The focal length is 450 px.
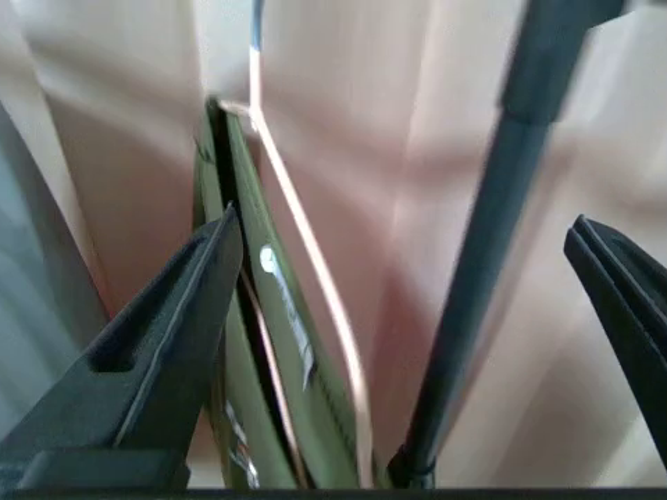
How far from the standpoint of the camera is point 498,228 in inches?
6.82

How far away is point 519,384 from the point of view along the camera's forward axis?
49.9 cm

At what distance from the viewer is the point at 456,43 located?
13.89 inches

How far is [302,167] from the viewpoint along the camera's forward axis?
43.1 cm

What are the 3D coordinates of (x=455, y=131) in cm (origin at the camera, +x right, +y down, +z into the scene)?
(10.8, -10.5, 39.3)

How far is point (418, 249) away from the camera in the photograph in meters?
0.477

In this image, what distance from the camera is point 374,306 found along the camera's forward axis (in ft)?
1.760

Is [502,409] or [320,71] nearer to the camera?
[320,71]

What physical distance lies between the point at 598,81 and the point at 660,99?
48mm

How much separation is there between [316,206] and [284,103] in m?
0.111

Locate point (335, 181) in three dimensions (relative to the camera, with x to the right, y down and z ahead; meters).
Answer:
(0.003, -0.066, 0.444)

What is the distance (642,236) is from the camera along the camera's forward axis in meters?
0.375

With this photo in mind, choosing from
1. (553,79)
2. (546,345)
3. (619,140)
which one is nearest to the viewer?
(553,79)

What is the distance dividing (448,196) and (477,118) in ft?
0.267

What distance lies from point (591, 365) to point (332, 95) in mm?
380

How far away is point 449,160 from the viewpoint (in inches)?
16.17

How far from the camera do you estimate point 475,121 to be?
379mm

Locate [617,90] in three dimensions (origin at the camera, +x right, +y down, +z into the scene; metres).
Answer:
(0.209, -0.117, 0.316)

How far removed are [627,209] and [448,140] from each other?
0.163 meters

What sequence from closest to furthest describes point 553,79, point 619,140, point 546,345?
1. point 553,79
2. point 619,140
3. point 546,345

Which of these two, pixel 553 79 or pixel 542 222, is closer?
pixel 553 79

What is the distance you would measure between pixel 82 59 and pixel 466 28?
0.328 m

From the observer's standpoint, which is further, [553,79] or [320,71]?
[320,71]
